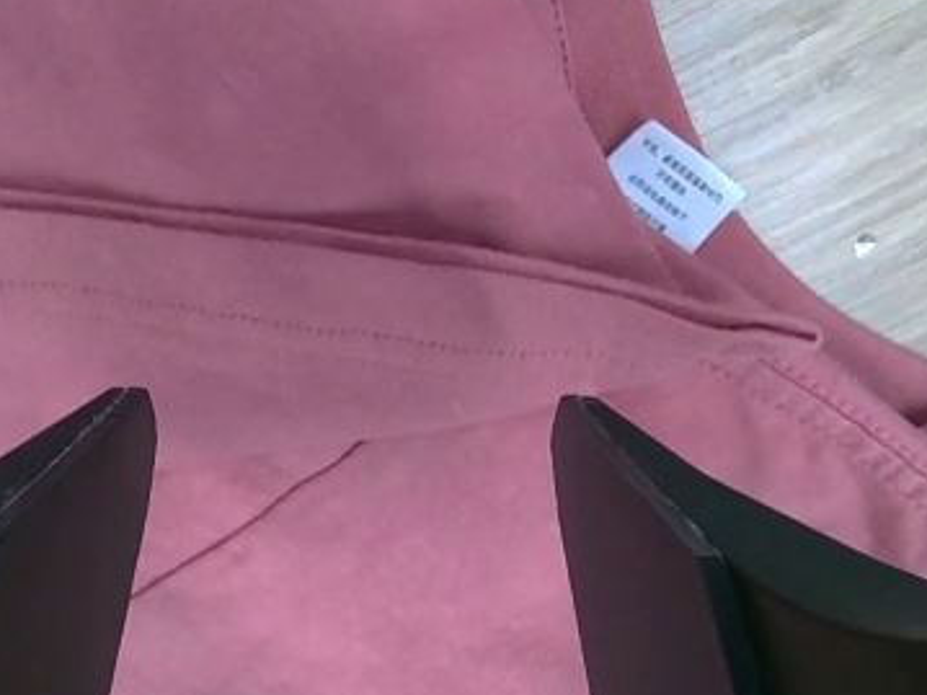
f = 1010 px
Horizontally in the photo, is the path from the cloth at [182, 40] to the small white tag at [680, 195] to the right or to the left? Answer: Right
To bring the small white tag over to the cloth at [182, 40], does the robot need to move it down or up in the image? Answer: Up
Does the small white tag measure less than 3 cm in width? (Y/N) Answer: Y
